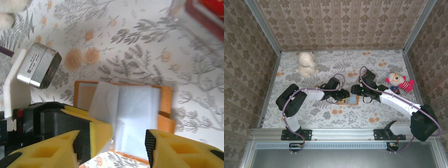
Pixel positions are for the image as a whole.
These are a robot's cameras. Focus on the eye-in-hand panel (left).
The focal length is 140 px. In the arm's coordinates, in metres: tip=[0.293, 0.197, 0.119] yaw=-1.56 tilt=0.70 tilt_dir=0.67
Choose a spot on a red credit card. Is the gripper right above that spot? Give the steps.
Red credit card: pixel (217, 6)
Where the gripper would land: (148, 116)
Error right in the image ~ 0.079 m
Error up in the image ~ 0.113 m
Image right, in the arm's axes = (cos(yaw), sin(yaw)) = (cos(-1.56), sin(-1.56)) = (0.011, -1.000)
Image up, in the arm's axes = (-sin(yaw), cos(yaw)) = (1.000, 0.011)
Move = error right * image right + error up * image up = 0.079 * (0.011, -1.000) + 0.113 * (1.000, 0.011) = (0.114, -0.078) m
Goal = tip + move = (0.293, 0.197) + (0.114, -0.078) = (0.407, 0.119) m
Length of the move = sqrt(0.114**2 + (-0.078)**2) = 0.138 m
Lined up (within 0.02 m)? 0.138 >= 0.02, so no
